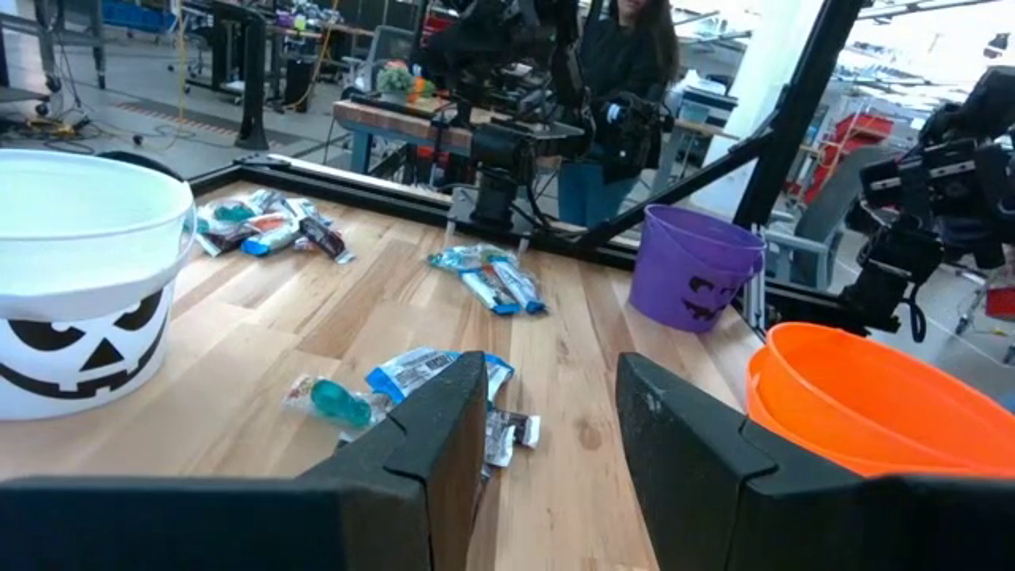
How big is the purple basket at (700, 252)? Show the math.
True size ≈ 12.2 cm
Edge pixels: (638, 257), (740, 285)
Size in pixels = √((740 - 638)² + (285 - 257)²) = 106 px
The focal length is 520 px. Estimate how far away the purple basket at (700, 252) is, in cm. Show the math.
Depth = focal length × true size / size in pixels = 520 × 12.2 / 106 = 59.8 cm
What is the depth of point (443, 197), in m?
0.855
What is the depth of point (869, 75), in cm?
433.8
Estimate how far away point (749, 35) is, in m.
4.626
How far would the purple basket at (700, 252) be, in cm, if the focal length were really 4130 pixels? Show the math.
Depth = focal length × true size / size in pixels = 4130 × 12.2 / 106 = 475.3 cm
